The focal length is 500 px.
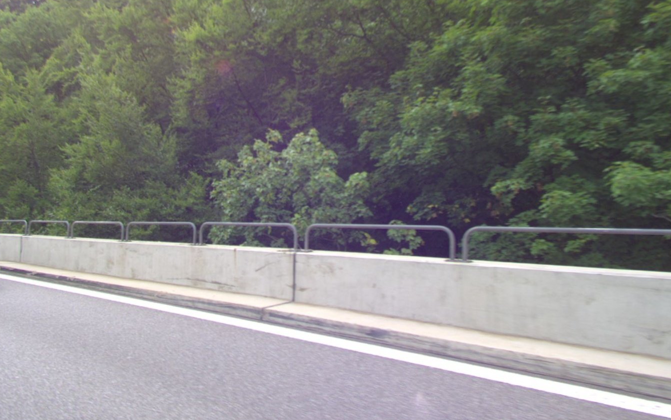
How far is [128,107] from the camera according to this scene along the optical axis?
14.7 m

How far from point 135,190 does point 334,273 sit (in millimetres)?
10181

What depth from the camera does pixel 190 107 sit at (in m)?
15.3

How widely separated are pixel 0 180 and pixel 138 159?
12972 mm

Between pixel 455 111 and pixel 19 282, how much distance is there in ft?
31.3

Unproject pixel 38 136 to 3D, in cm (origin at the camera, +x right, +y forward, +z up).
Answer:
(-1448, 2286, 346)

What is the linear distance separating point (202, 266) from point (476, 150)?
18.1 feet

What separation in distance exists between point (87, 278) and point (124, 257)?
3.34ft

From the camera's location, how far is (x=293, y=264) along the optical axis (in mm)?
7159

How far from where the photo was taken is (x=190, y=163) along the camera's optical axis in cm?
1711

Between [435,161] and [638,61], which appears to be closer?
[638,61]

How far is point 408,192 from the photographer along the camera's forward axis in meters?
11.7

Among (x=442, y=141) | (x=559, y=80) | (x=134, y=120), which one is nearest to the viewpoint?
(x=442, y=141)

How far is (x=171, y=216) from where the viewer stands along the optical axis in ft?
43.3

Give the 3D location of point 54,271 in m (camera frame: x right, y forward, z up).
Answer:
(-6.50, 10.90, -1.39)

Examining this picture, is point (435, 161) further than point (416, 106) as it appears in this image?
No

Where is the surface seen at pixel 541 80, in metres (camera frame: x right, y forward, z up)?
(3.74, 9.56, 2.30)

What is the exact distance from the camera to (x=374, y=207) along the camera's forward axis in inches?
469

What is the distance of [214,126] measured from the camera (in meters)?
17.6

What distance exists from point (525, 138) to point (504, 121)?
3.88 feet

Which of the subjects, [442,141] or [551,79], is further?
[551,79]

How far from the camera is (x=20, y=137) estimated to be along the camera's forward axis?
21386 mm

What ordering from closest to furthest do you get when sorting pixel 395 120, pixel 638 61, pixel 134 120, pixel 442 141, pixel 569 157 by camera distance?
pixel 638 61
pixel 569 157
pixel 442 141
pixel 395 120
pixel 134 120
